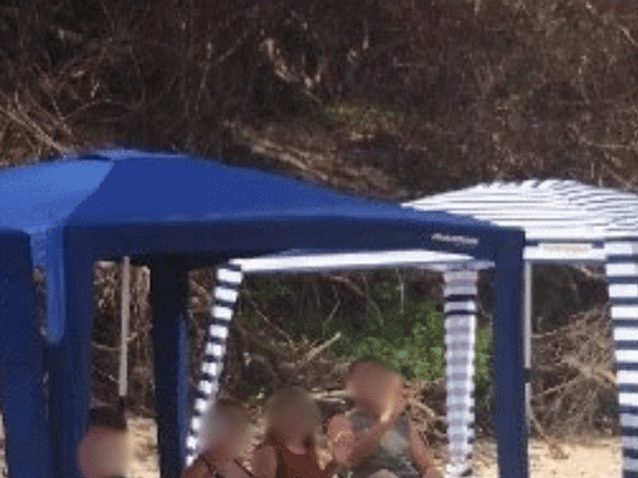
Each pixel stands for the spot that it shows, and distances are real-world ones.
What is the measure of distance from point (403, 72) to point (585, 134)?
2.01 m

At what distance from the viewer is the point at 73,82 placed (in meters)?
14.4

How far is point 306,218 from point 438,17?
1129cm

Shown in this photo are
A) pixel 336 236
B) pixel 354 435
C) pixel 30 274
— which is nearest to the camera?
pixel 30 274

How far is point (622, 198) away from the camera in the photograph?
9.31 meters

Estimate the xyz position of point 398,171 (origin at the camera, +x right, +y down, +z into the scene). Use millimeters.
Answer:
(789, -660, 16665)

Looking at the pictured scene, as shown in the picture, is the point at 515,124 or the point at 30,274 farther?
the point at 515,124

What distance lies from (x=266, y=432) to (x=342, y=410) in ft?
8.09

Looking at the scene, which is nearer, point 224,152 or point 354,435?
point 354,435

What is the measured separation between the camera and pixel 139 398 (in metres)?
12.8

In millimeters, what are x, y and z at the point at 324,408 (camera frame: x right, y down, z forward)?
(38, 1238, 12206)

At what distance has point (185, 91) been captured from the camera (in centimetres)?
1500

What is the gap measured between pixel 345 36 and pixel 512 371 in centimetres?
975

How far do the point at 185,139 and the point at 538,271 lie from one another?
341 centimetres

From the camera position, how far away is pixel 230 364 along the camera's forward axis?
1328cm

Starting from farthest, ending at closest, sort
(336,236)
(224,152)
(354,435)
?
(224,152) → (354,435) → (336,236)

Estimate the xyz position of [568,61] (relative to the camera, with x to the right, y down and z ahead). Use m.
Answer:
(2.67, -1.89, 18.06)

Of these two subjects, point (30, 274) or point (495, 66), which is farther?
point (495, 66)

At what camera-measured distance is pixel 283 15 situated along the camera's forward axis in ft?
54.1

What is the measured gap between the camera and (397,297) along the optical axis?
48.8 feet

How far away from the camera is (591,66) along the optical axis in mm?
18021

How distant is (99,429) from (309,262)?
3.43 metres

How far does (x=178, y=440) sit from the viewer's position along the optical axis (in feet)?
28.6
